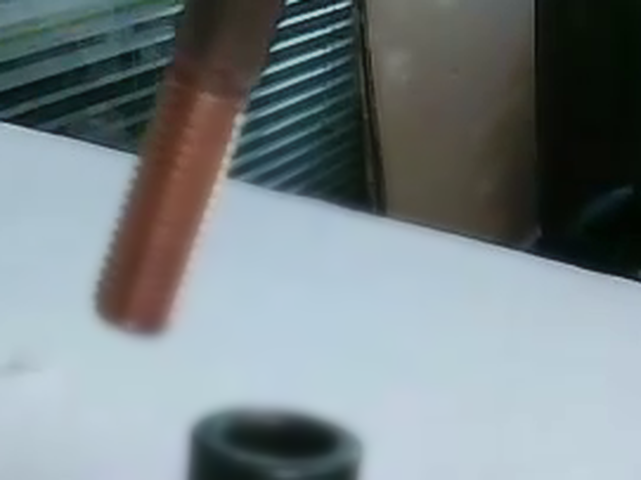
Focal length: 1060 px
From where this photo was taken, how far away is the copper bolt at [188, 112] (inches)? About 3.9 inches.
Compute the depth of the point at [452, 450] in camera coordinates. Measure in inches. About 14.0 inches.
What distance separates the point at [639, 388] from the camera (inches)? About 15.4 inches.
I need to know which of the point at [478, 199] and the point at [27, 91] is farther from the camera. The point at [478, 199].
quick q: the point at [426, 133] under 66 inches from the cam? Yes.
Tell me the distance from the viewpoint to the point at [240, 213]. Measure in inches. About 21.8 inches.
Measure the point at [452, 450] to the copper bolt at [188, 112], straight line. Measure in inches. About 10.8 inches.
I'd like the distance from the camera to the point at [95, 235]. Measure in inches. About 20.8 inches.
